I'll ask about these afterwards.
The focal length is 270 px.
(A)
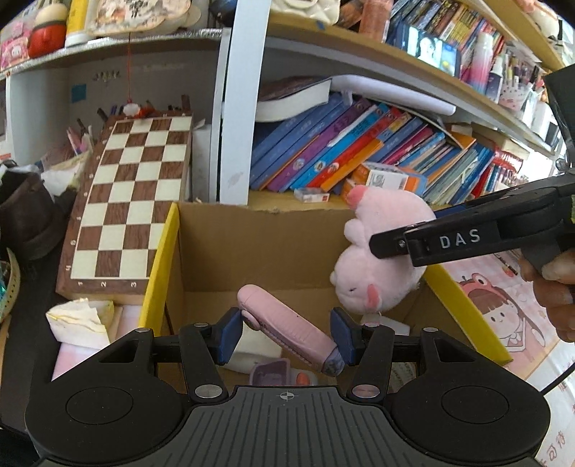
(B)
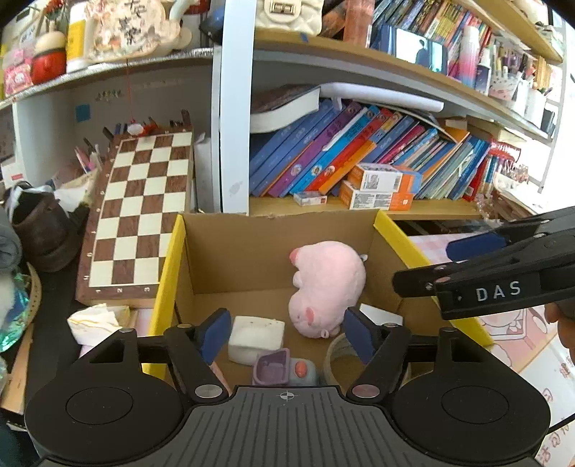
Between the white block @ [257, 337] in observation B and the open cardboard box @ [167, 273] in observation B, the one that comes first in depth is the open cardboard box.
